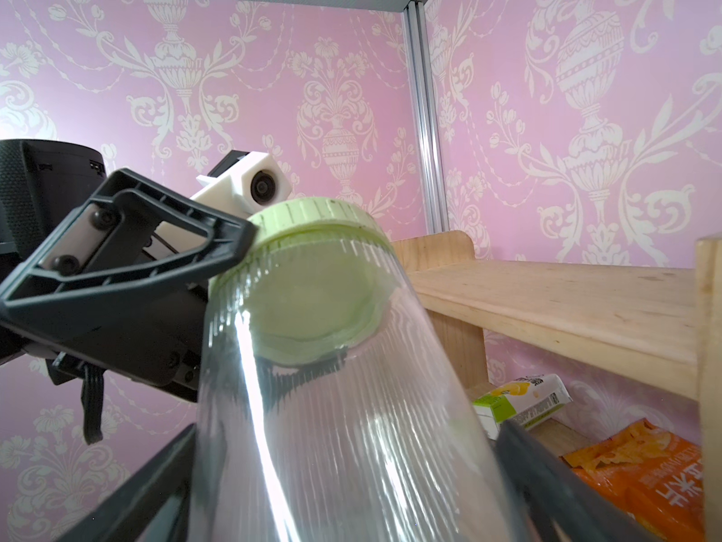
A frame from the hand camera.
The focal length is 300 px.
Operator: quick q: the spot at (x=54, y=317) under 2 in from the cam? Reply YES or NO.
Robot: NO.
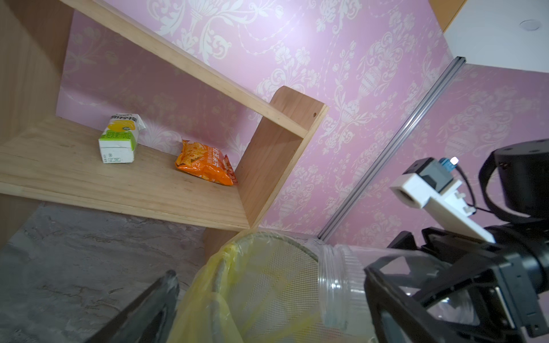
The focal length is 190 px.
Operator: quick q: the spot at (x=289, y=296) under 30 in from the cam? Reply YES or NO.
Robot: YES.
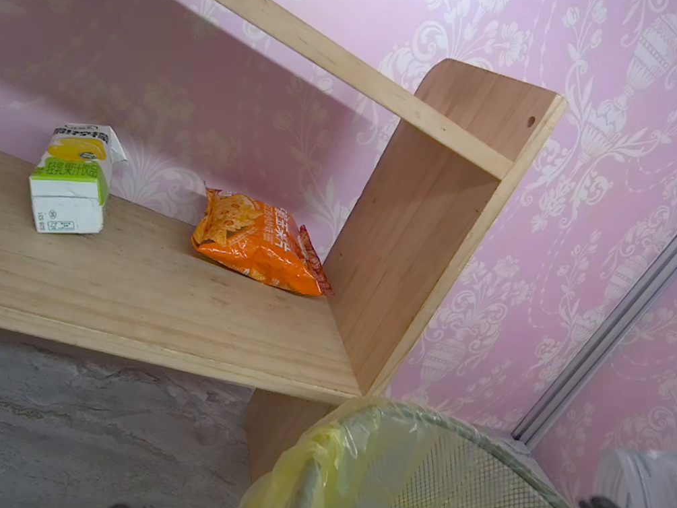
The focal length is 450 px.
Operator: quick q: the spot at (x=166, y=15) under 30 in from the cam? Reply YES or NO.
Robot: YES.
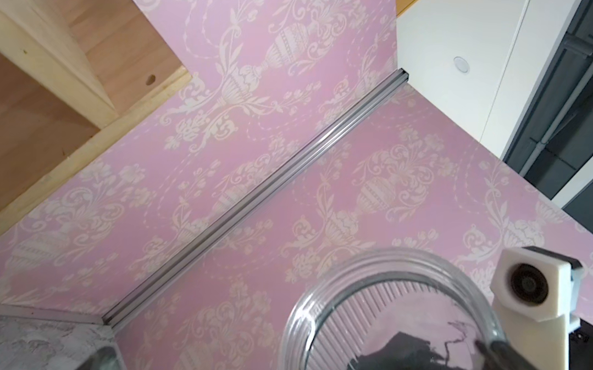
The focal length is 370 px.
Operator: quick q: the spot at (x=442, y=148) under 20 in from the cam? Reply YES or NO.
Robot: NO.
